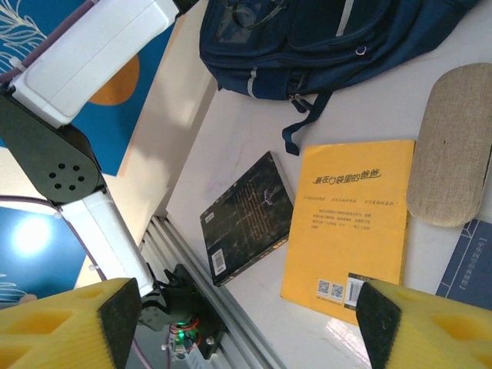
Moving the center of a region of interest from the black book @ (247, 224) over to the yellow book @ (349, 217), is the horizontal move to the right or left? Answer: right
Would the NumPy slice img[:, :img.shape[1] // 2] include the yellow book @ (349, 217)? Answer: no
